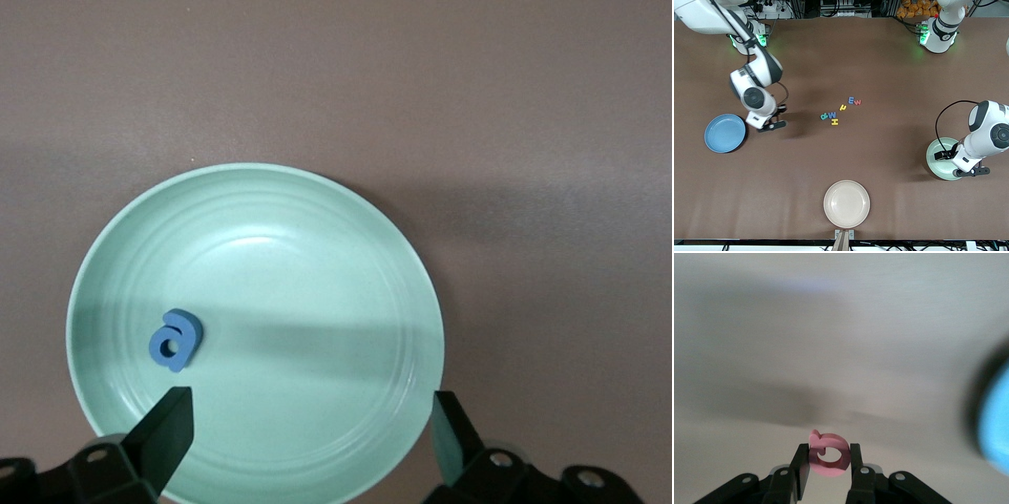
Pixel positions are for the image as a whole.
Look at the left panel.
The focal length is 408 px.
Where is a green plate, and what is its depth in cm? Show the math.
Pixel: (336, 231)
Opposite edges: (66, 333), (443, 333)
Apparent span = 443 − 66 = 377 px
Actual span ≈ 19.7 cm
Depth = focal length × actual span ÷ apparent span = 408 × 19.7 ÷ 377 = 21.3 cm
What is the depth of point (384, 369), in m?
0.235
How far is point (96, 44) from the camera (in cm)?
21.4
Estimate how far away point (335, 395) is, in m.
0.240
